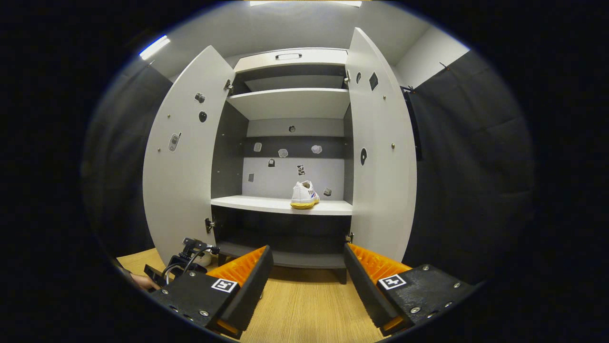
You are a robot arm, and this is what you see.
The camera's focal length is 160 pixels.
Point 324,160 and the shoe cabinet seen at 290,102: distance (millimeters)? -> Estimated: 347 millimeters.
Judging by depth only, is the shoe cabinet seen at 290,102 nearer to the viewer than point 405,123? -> no
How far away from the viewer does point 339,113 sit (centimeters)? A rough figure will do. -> 66 centimeters or so.
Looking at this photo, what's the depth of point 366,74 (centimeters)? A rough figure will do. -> Depth: 26 centimeters.
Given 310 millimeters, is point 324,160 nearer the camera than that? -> no
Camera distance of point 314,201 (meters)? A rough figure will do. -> Approximately 0.50 meters.
